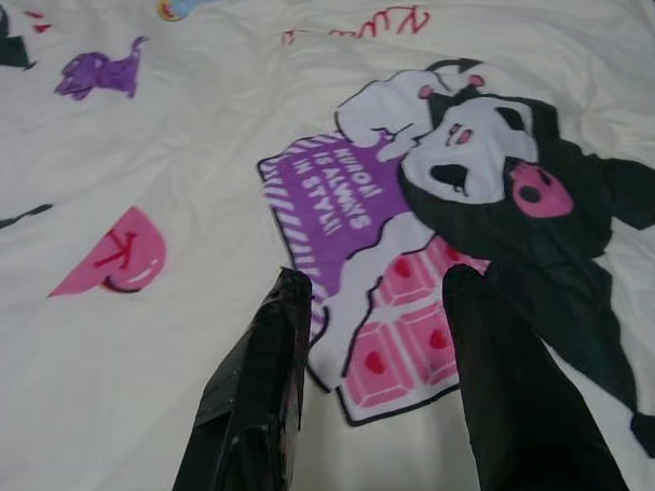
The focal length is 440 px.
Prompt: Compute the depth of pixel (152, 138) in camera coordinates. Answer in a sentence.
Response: Pixel (152, 138) is at a depth of 34.0cm.

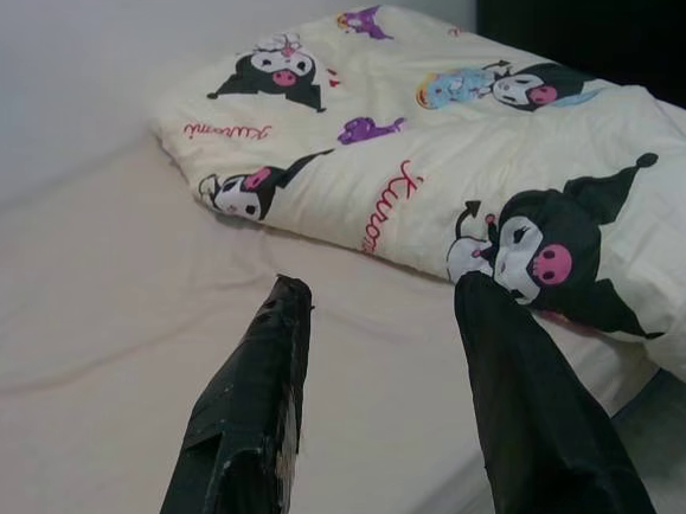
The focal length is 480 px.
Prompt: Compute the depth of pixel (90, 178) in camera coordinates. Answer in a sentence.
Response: Pixel (90, 178) is at a depth of 90.5cm.

